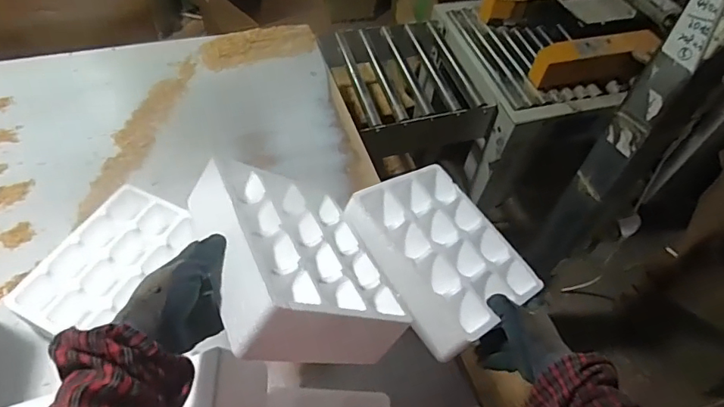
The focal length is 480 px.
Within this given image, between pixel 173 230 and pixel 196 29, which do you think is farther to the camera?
pixel 196 29

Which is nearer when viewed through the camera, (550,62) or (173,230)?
(173,230)

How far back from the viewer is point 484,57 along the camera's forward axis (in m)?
1.339

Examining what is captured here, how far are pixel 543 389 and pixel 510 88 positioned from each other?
3.103 feet

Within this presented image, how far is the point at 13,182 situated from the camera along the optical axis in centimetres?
85.9

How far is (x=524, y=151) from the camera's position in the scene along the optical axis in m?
1.286

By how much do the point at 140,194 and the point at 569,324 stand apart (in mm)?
1574

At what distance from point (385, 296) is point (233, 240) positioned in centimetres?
18.1

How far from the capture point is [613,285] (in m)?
1.624

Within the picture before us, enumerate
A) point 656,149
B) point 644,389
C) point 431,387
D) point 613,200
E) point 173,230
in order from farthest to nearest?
point 644,389 → point 613,200 → point 656,149 → point 173,230 → point 431,387

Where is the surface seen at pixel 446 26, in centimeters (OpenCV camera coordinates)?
(25.2, -53.1, 142.0)

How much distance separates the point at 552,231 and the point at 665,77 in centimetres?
47.0

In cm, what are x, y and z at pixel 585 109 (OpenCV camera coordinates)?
(57.4, -24.2, 121.8)

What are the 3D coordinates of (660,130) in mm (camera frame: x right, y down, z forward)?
(516, -127, 823)

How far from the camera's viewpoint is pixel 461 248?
0.670m

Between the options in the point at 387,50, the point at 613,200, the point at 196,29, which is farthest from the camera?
the point at 196,29

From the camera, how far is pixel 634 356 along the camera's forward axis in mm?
1709

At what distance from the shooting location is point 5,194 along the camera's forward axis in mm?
842

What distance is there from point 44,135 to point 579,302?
1682 mm

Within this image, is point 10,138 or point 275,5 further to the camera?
point 275,5

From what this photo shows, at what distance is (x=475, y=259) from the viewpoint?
2.163 ft

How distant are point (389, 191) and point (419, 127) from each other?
0.947 meters

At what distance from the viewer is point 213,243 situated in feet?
1.519
